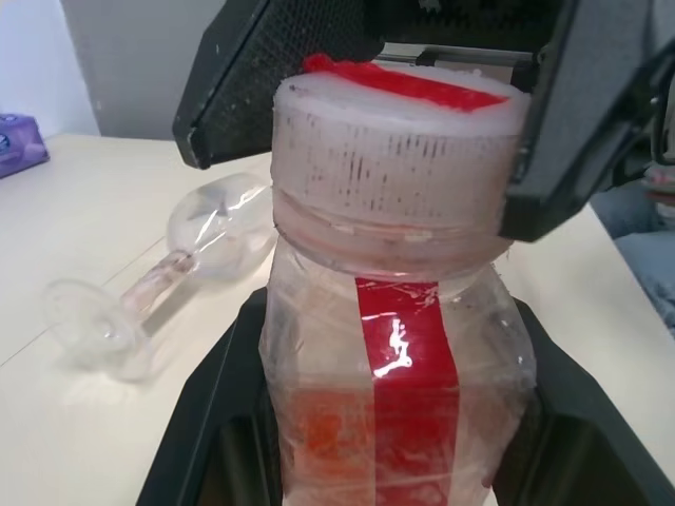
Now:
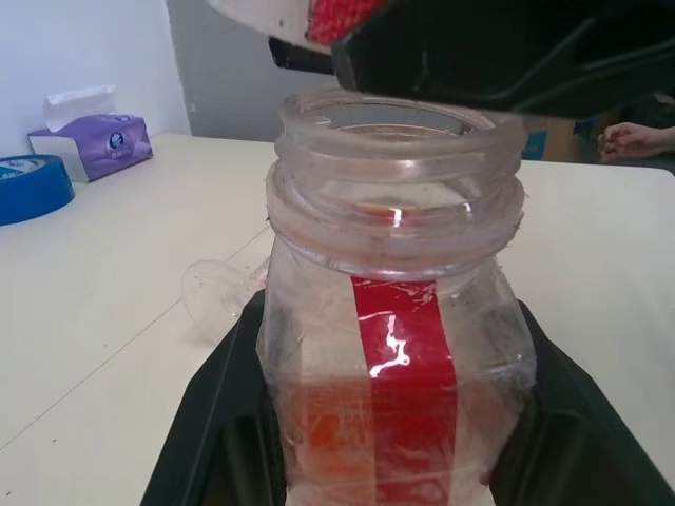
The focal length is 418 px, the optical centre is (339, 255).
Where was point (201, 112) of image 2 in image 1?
[109, 110]
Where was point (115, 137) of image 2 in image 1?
[0, 139]
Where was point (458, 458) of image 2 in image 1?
moved
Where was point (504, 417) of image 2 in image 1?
on the gripper
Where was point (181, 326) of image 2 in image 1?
[54, 349]
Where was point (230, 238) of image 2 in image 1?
[124, 249]
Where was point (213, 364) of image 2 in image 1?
on the gripper
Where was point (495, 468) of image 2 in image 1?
on the gripper
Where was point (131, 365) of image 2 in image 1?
out of view
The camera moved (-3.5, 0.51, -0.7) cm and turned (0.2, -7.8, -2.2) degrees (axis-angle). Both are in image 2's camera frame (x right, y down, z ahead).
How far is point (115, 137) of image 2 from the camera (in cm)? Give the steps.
Match in image 1: (0, 139)
Lens distortion: too large to triangulate
Depth ≈ 57.6 cm
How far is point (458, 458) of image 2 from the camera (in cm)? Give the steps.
Match in image 1: it moved, so can't triangulate
Depth ≈ 6.3 cm
